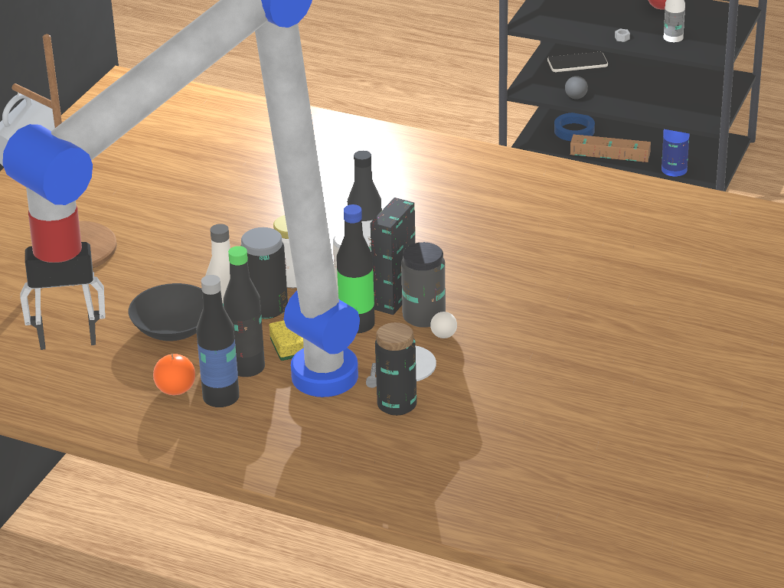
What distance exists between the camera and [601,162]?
547.7 cm

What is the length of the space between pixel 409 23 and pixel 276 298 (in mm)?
2591

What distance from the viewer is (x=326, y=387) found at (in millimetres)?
3499

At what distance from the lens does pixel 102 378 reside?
11.717 feet

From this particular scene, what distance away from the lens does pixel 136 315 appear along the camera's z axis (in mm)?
3672

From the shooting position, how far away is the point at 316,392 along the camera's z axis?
3.506 metres

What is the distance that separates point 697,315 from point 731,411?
0.265 meters

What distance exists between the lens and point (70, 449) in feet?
11.315

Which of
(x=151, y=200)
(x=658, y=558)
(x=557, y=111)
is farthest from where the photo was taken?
(x=557, y=111)

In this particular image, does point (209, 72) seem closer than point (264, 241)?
No

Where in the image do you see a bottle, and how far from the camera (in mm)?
[356,269], 3580 mm

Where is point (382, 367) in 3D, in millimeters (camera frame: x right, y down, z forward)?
(-15, 116, 3417)

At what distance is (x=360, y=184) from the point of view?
3.703 metres

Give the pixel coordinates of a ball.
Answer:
(443, 325)

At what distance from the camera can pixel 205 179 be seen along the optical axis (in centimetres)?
406.6

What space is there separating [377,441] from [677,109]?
214.8cm

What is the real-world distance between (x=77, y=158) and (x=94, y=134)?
47 millimetres

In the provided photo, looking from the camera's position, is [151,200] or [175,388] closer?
[175,388]

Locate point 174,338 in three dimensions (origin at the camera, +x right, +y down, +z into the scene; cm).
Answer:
(-36.5, 7.4, 361.2)
